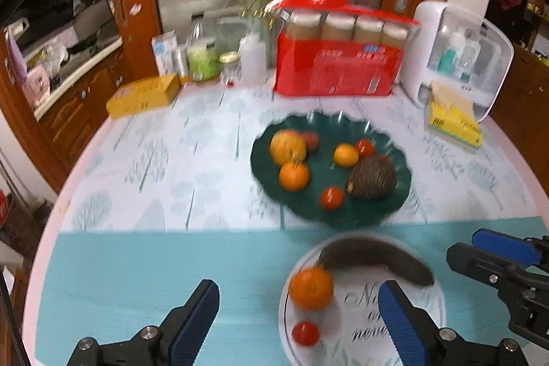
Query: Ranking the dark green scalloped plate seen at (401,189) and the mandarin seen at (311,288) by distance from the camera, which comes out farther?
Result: the dark green scalloped plate
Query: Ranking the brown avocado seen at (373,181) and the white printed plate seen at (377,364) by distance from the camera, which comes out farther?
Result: the brown avocado
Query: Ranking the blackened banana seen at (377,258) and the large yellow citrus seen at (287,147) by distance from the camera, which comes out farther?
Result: the large yellow citrus
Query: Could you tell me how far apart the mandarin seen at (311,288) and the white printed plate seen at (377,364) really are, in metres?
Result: about 0.115 metres
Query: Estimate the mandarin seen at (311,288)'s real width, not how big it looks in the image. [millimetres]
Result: about 46 millimetres
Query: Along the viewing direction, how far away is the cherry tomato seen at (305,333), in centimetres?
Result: about 21.9 centimetres
